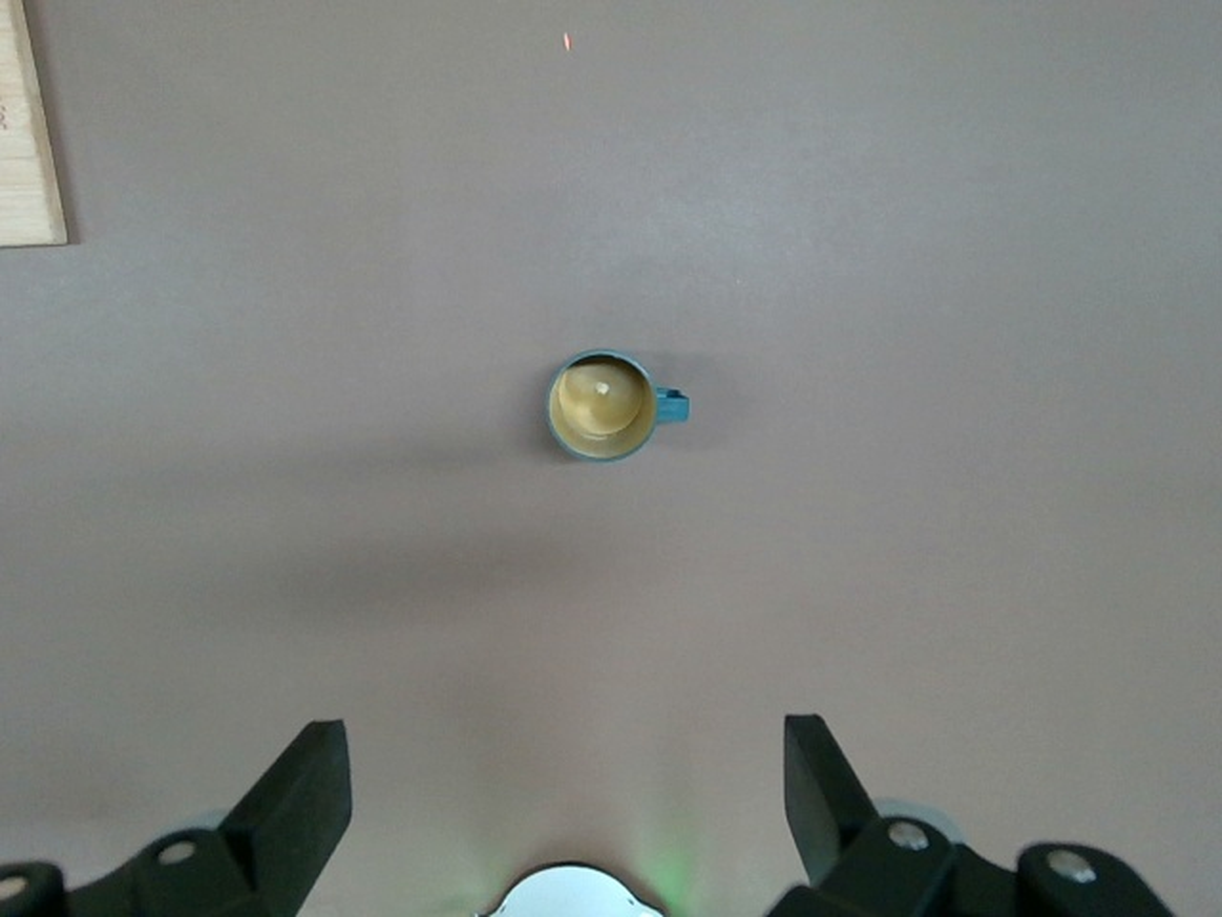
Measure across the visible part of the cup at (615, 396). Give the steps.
True size ≈ 8.9 cm
Edges: (555, 434), (649, 376)
Apparent size = √((649 - 555)² + (434 - 376)²) = 110 px
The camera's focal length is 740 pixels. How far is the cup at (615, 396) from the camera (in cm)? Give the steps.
Distance = focal length · true size / apparent size = 740 · 8.9 / 110 = 59.9 cm
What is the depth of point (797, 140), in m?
0.59
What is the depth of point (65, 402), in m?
0.62
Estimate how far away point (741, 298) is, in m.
0.61
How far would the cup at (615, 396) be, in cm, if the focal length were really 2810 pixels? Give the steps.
Distance = focal length · true size / apparent size = 2810 · 8.9 / 110 = 227.4 cm
